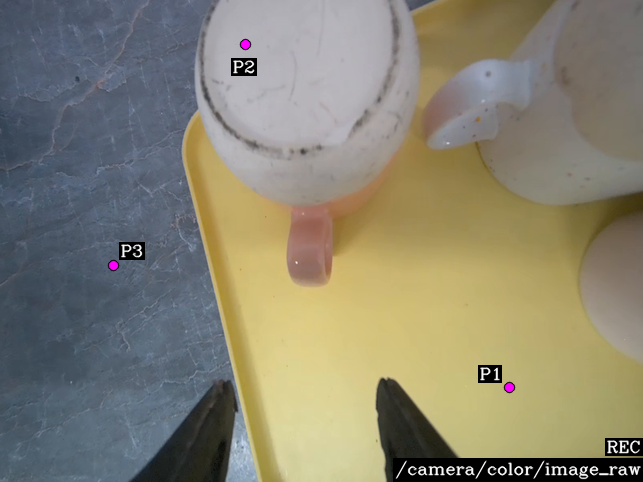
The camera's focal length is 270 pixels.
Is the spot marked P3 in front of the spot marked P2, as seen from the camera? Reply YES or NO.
NO
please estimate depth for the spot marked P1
Around 6.4 inches
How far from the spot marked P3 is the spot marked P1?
Around 10.9 inches
